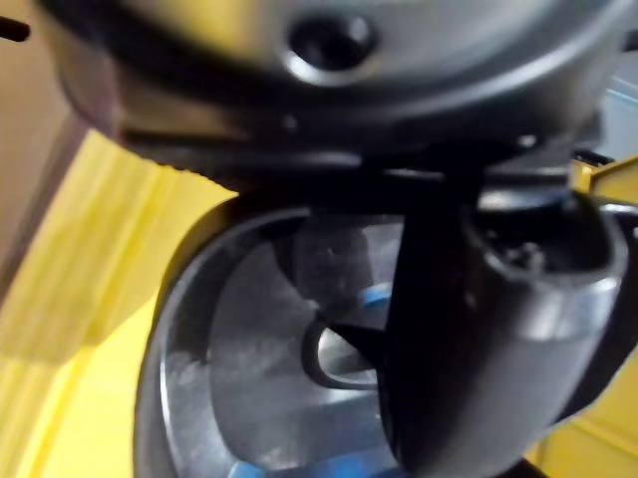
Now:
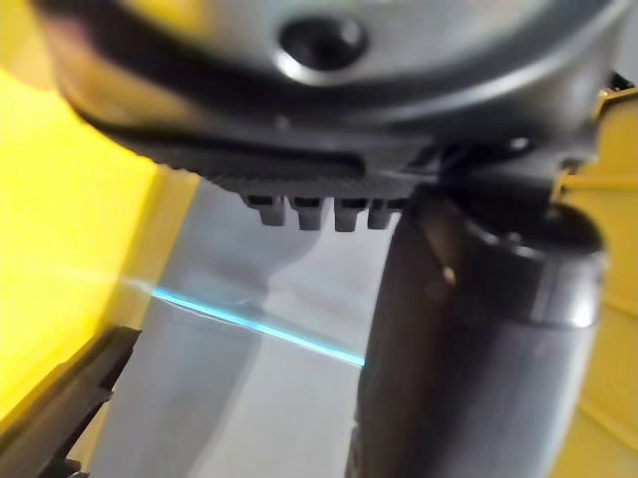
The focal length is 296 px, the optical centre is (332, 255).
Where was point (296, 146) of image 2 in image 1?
on the gripper
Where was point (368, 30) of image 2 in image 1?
moved
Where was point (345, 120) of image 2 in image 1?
moved
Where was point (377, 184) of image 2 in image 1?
on the gripper
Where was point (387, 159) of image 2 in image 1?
on the gripper
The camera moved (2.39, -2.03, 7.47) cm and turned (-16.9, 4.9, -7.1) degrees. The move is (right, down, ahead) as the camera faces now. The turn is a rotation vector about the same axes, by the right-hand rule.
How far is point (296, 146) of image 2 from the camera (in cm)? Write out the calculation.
In image 1: it moves with the camera, so can't triangulate
Depth ~ 5.2 cm
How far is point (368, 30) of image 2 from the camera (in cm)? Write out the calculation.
In image 1: it moved, so can't triangulate
Depth ~ 4.3 cm
